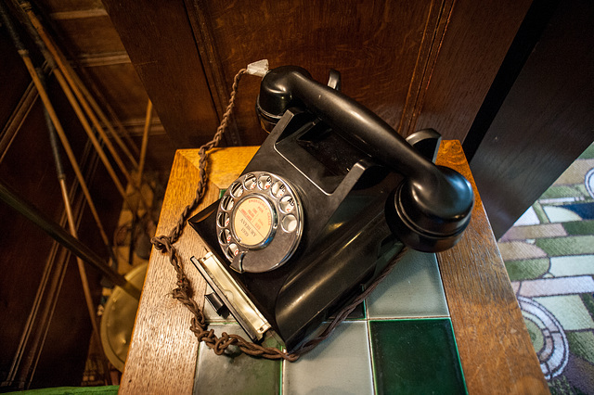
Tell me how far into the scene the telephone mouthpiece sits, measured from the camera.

31.2 cm

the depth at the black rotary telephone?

34.4 cm

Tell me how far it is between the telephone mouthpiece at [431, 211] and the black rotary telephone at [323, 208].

8.7 cm

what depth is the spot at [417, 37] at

45.7 cm

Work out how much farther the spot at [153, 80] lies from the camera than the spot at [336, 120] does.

15.7 cm

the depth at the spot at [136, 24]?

43.6 cm

